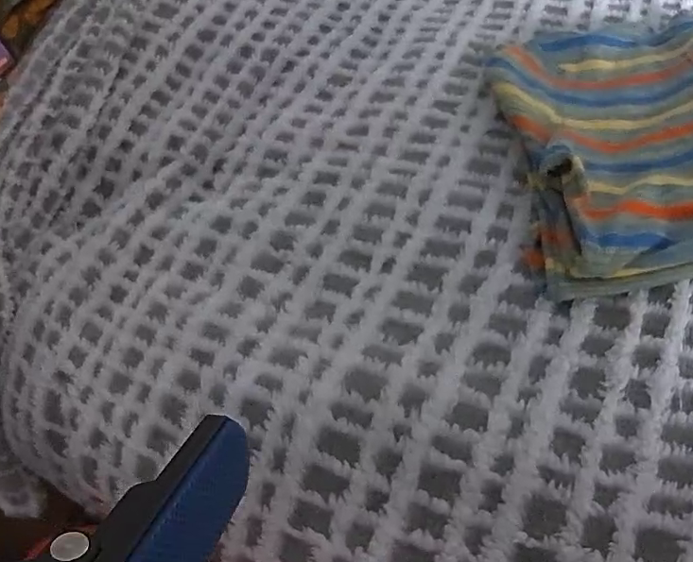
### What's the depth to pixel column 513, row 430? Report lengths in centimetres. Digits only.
29.7

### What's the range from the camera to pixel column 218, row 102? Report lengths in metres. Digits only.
0.535

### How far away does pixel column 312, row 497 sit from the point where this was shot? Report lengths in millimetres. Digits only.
309

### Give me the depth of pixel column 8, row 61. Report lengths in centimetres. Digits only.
57.8

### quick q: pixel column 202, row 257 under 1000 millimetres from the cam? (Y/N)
Y

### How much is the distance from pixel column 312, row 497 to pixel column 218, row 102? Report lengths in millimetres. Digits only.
378

